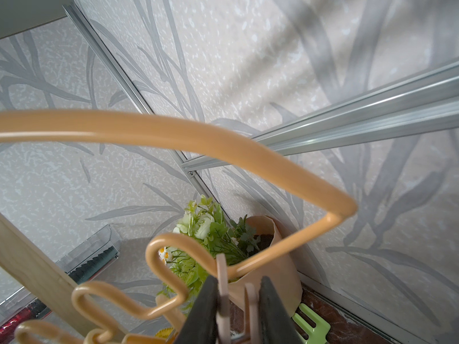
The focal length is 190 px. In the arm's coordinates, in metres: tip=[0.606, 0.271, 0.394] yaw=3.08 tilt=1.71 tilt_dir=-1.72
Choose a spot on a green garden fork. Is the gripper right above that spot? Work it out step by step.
Green garden fork: at (316, 332)
Going straight down, the gripper lands at: (237, 283)
Offset right in the picture ≈ -0.044 m, after correcting for the viewing angle (in raw pixels, the point is right of the landing spot)
Offset up in the picture ≈ 0.219 m, after correcting for the viewing angle (in raw pixels, the point is below the landing spot)
Picture right, in the arm's axes = (cos(yaw), sin(yaw)) = (cos(3.08), sin(3.08)) = (-0.998, 0.062)
Picture up, in the arm's axes = (-sin(yaw), cos(yaw)) = (-0.062, -0.998)
Move = offset right × picture right + offset up × picture up = -0.044 × (-0.998, 0.062) + 0.219 × (-0.062, -0.998) = (0.030, -0.221) m
Goal = tip + move = (0.606, 0.271) + (0.030, -0.221) = (0.636, 0.050) m
Length of the move = √(0.030² + (-0.221)²) = 0.223 m
Lined up (within 0.02 m)? 0.223 ≥ 0.02, so no
